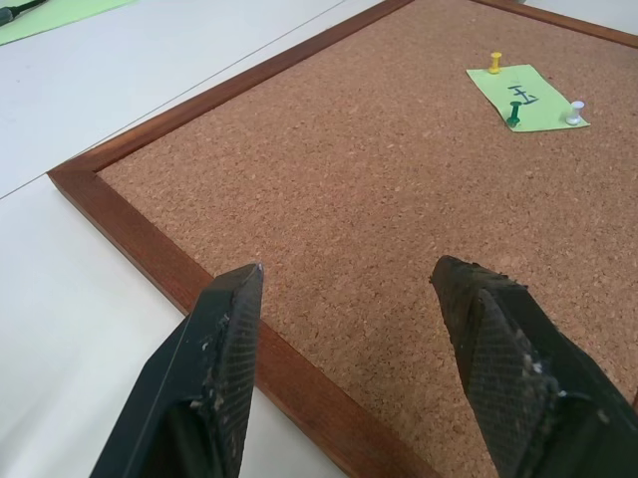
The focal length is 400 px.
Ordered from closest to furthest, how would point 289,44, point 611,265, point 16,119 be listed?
point 611,265 < point 16,119 < point 289,44

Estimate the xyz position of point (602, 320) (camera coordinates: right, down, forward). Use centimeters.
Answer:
(11.5, 3.2, 15.8)

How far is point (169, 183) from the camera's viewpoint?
0.21 metres

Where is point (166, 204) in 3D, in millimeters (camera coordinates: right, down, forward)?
(-78, -19, 201)

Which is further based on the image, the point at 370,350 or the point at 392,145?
the point at 392,145

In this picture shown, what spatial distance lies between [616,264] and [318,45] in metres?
0.25

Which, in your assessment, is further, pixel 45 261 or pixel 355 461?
pixel 45 261

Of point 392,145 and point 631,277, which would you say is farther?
point 392,145

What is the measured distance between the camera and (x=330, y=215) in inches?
7.67

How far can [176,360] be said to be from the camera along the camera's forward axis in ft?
0.21

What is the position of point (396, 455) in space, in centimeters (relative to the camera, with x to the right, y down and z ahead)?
(2.6, 7.0, 12.8)

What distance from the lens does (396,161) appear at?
0.717ft

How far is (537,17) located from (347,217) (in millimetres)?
293

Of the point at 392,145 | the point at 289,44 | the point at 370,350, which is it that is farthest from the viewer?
the point at 289,44

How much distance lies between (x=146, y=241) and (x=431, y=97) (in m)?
0.20

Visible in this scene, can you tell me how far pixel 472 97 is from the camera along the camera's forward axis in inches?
10.22

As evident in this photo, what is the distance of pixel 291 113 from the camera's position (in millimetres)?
250

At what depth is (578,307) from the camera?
16.2cm

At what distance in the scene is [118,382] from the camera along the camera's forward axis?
6.10 inches

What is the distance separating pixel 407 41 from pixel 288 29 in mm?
107

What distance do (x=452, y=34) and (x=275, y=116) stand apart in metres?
0.18

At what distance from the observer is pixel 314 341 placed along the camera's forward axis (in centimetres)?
15.4

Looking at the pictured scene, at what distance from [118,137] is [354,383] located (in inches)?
7.73
